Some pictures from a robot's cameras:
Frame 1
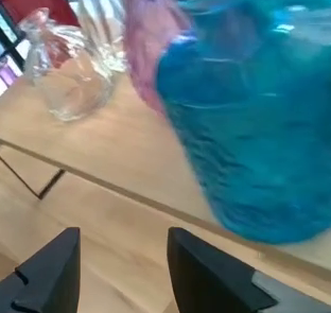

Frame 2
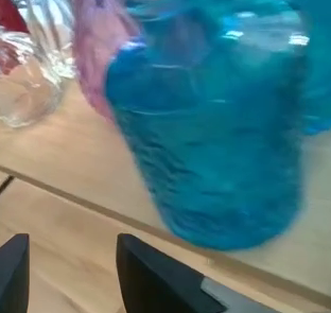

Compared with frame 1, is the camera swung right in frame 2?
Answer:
Yes
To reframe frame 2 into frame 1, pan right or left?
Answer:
Left
